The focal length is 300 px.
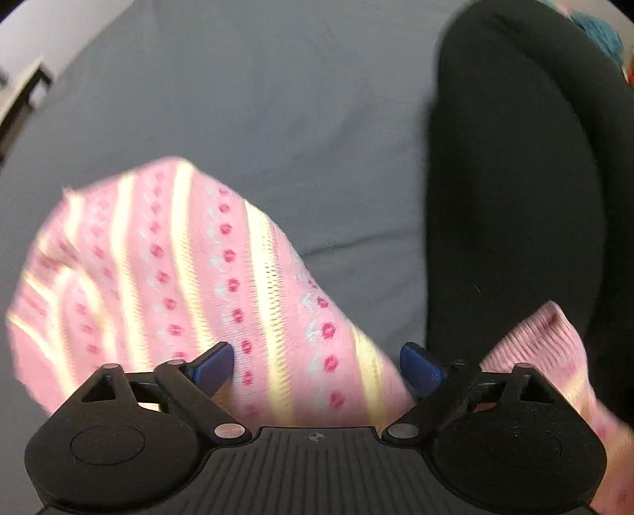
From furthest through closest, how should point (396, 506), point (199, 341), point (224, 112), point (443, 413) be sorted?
1. point (224, 112)
2. point (199, 341)
3. point (443, 413)
4. point (396, 506)

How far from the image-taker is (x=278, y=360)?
0.117 metres

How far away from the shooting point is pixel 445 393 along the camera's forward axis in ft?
0.240

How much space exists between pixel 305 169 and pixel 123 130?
13.1cm

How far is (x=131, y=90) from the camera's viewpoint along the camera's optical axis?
0.523 ft

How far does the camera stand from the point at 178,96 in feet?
0.494

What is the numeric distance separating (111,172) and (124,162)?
1.1cm

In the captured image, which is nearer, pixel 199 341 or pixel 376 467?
pixel 376 467

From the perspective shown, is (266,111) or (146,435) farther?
(266,111)

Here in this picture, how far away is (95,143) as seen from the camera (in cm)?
14.8

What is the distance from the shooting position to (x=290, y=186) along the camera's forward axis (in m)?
0.177

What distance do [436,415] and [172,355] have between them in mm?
106

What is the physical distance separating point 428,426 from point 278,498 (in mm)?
39

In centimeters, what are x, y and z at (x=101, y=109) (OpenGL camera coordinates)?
(-17.6, 13.4, -15.8)

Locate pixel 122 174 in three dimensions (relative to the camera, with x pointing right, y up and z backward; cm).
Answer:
(-11.9, 6.1, -14.0)

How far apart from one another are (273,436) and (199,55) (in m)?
0.242

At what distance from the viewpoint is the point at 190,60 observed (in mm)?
161

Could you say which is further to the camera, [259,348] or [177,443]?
[259,348]

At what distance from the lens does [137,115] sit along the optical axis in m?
0.150

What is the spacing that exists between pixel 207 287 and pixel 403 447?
10.1 cm

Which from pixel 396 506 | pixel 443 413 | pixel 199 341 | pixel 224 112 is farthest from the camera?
pixel 224 112

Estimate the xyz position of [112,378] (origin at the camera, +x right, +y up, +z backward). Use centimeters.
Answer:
(-6.7, -3.3, -7.3)

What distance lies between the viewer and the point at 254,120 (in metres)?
0.163
